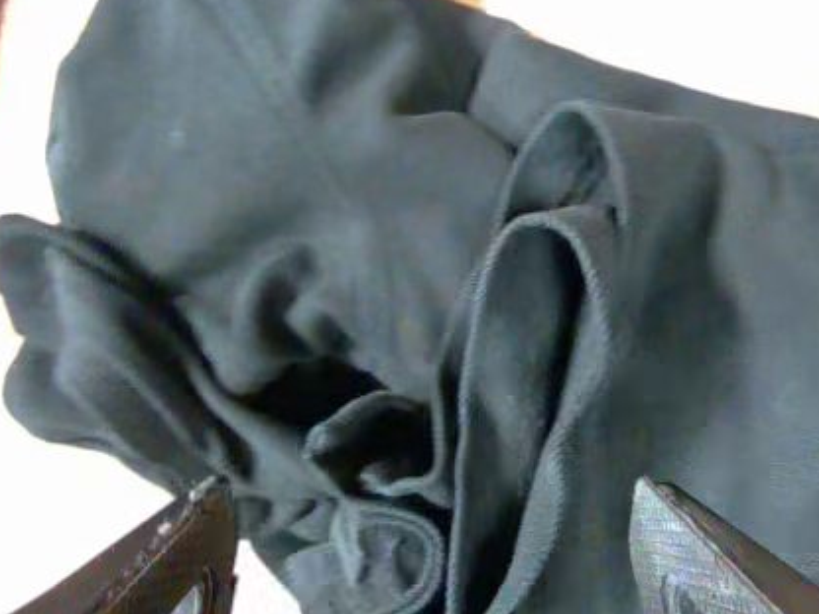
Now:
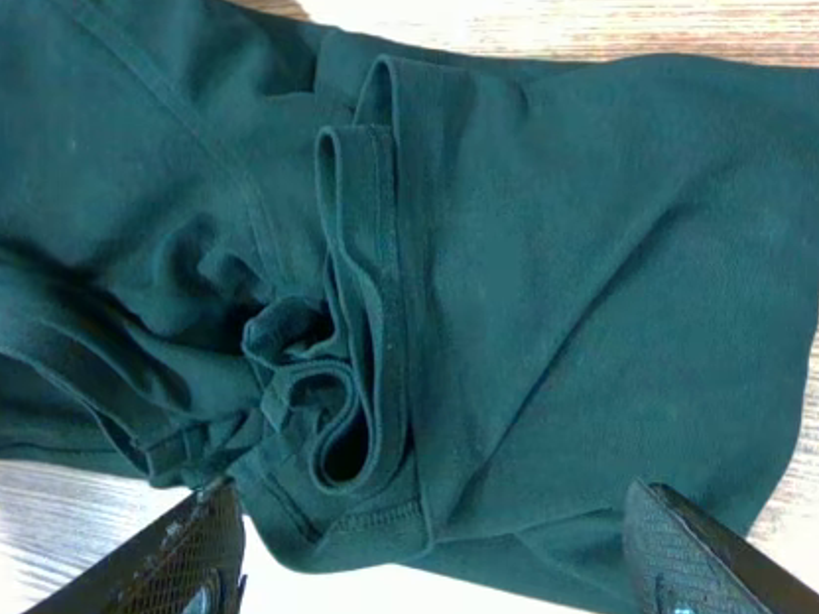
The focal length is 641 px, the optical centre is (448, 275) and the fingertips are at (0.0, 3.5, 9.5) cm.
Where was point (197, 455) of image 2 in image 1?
[254, 528]
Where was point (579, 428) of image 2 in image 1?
out of view
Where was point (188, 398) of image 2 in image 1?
[250, 467]
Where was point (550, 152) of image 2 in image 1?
[805, 268]
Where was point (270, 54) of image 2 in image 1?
[421, 52]
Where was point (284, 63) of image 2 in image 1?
[437, 67]
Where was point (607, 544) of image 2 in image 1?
out of view
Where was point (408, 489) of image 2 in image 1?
out of view
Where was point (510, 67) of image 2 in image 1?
[763, 123]
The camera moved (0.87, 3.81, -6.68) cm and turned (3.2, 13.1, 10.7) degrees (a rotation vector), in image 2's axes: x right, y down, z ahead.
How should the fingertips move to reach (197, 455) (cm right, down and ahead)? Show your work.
Match in image 1: (254, 528)
Lens distortion: small
Without the rotation = (254, 528) rotated by (-3.2, -13.1, -10.7) degrees = (135, 648)
Disparity in y = 648 − 455 = 193 px
Pixels from centre = 648 − 275 = 373 px
Depth = (focal length × move down − pixels from centre × move ahead) / disparity = (641 × 3.81 − 373 × (-6.68)) / 193 = (2442.21 − (-2491.64)) / 193 = 4933.85 / 193 = 25.6 cm
Right of the camera = (x − centre x) × depth / focal length = (197 − 448) × 25.6 / 641 = -10.0 cm
Down from the camera = (y − centre y) × depth / focal length = (455 − 275) × 25.6 / 641 = 7.2 cm
From the fingertips = (right, down, depth) − fingertips = (-10.0, 7.2, 25.6) − (0.0, 3.5, 9.5) = (-10.0, 3.7, 16.1) cm
Between the fingers? no
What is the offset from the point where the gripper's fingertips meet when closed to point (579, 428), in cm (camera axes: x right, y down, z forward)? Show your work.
Match in image 1: out of view, so can't triangulate
Estimated depth ≈ 20.3 cm
Right of the camera = (x − centre x) × depth / focal length = (579 − 448) × 20.3 / 641 = 4.1 cm
Down from the camera = (y − centre y) × depth / focal length = (428 − 275) × 20.3 / 641 = 4.8 cm
From the fingertips = (right, down, depth) − fingertips = (4.1, 4.8, 20.3) − (0.0, 3.5, 9.5) = (4.1, 1.3, 10.8) cm
Between the fingers? no
